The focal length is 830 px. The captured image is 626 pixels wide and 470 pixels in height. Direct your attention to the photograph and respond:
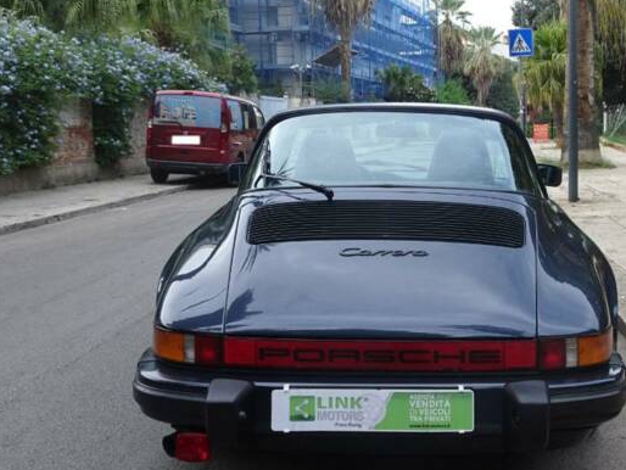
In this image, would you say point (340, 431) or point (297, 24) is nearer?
point (340, 431)

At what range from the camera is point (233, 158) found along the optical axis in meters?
18.1

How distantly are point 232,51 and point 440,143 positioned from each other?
3277 cm

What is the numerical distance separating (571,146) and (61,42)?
403 inches

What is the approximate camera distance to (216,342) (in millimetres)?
2811

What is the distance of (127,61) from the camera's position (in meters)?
19.7

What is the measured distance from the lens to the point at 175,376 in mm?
2901

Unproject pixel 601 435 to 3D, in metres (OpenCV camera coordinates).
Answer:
(1.32, 0.92, 3.70)

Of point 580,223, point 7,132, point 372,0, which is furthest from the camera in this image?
point 372,0

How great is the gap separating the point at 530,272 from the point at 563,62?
2075 centimetres

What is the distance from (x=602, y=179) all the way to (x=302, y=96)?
97.2ft

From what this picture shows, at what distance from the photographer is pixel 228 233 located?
3346mm

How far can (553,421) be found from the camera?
8.69ft

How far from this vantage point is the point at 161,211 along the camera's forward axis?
13.7 meters

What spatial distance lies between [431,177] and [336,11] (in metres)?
41.8

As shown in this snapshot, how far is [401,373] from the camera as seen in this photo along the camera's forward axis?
2.70m

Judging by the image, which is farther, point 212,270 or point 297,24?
point 297,24

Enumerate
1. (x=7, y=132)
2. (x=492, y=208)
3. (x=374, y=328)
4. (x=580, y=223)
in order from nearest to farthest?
(x=374, y=328) < (x=492, y=208) < (x=580, y=223) < (x=7, y=132)

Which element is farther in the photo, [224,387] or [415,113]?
[415,113]

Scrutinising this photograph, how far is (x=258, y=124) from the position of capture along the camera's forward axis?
20.4 m

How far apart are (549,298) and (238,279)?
109 cm

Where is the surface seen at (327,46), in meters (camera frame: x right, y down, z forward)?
(0.85, -11.03, 48.48)

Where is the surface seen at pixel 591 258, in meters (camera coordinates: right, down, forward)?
(1.14, 0.10, 3.28)
